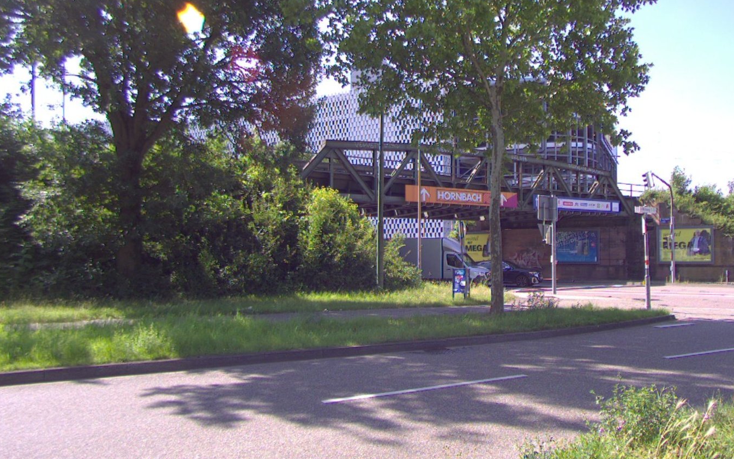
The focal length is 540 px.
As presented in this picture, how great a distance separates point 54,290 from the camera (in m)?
18.0

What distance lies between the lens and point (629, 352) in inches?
339

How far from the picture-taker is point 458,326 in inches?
433

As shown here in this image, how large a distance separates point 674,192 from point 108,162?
41168 millimetres

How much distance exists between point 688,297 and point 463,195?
54.5 ft

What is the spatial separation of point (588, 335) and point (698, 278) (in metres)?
27.4

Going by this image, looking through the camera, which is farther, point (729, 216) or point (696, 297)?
point (729, 216)

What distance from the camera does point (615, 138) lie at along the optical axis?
49.3 ft

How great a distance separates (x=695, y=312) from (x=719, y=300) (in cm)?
553

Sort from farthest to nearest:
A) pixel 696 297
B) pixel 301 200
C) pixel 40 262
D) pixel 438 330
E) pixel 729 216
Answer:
pixel 729 216 > pixel 301 200 > pixel 696 297 > pixel 40 262 > pixel 438 330

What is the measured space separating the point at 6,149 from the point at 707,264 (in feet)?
144

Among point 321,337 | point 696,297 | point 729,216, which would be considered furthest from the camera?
point 729,216

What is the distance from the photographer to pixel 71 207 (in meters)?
17.9

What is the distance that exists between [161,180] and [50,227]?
149 inches

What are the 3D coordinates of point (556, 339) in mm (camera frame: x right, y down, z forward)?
(3780, 2101, 10399)

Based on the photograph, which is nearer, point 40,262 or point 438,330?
point 438,330

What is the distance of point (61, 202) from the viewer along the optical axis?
17643 millimetres

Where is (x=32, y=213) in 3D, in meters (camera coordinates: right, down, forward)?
(-10.48, -0.46, 17.69)

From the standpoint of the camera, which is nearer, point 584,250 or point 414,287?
point 414,287

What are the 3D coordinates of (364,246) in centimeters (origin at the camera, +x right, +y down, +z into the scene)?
(-8, 75, 2390)

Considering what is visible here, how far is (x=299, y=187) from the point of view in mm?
25911

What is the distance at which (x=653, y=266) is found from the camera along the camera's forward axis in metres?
41.3

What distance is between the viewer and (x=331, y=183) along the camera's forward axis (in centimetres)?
3359
